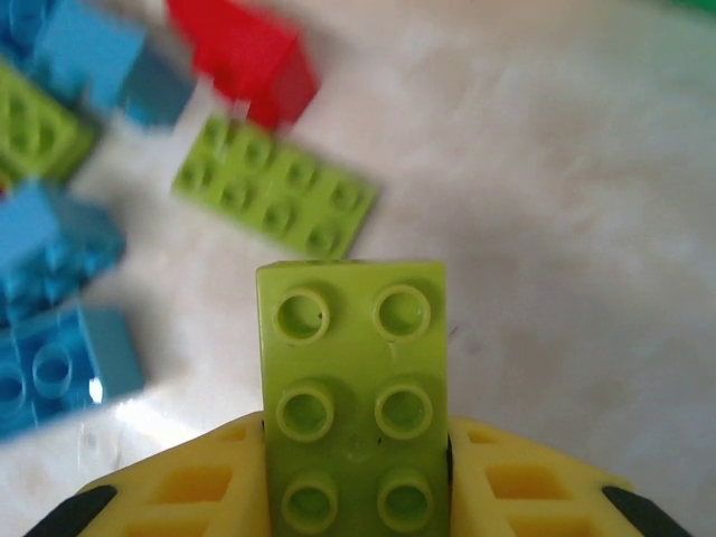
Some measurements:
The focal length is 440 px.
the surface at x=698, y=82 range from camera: 144 mm
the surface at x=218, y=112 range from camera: 159 mm
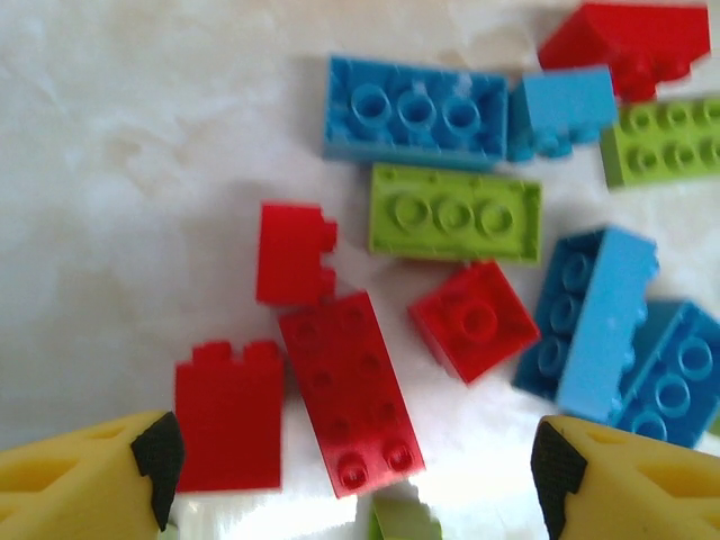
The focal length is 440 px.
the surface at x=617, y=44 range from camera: 152 mm
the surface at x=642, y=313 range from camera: 148 mm
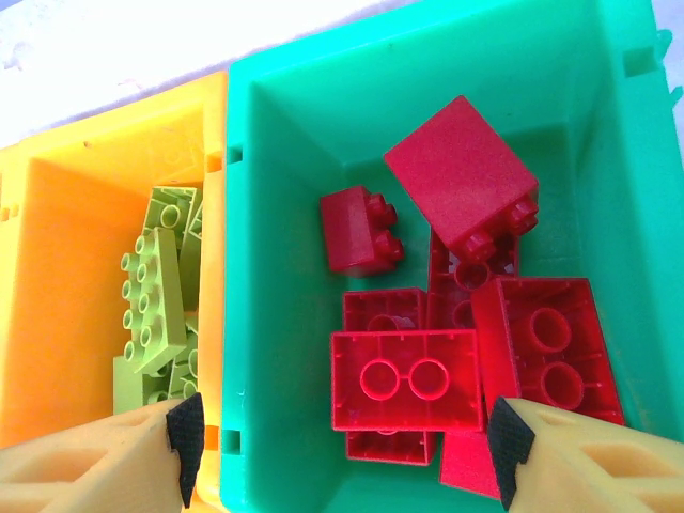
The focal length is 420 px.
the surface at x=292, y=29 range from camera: 239 mm
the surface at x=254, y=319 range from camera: 130 mm
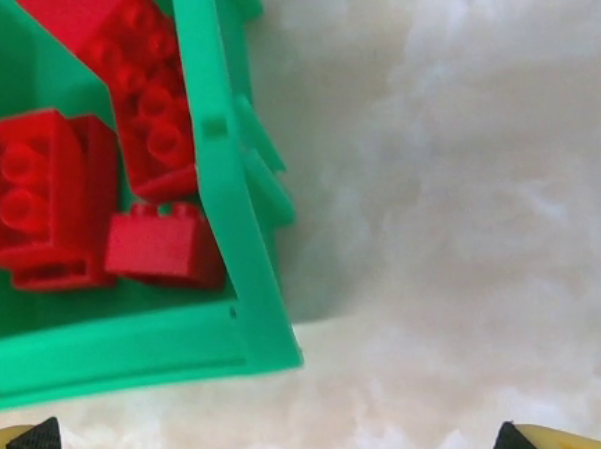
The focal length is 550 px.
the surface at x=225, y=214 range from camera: 129 mm
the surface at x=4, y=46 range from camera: 220 mm
